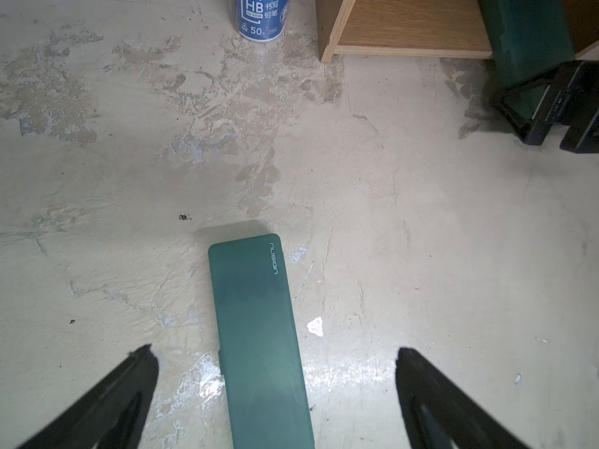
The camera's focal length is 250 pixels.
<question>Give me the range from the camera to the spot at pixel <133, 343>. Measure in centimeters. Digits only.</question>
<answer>22.3</answer>
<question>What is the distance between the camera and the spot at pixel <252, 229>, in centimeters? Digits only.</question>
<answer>25.6</answer>
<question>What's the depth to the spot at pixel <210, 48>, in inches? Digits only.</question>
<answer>10.6</answer>
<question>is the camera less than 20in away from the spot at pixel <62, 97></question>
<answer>Yes.</answer>
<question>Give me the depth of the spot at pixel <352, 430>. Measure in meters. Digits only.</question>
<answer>0.253</answer>
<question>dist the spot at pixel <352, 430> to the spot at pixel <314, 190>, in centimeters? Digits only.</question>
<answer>22.5</answer>
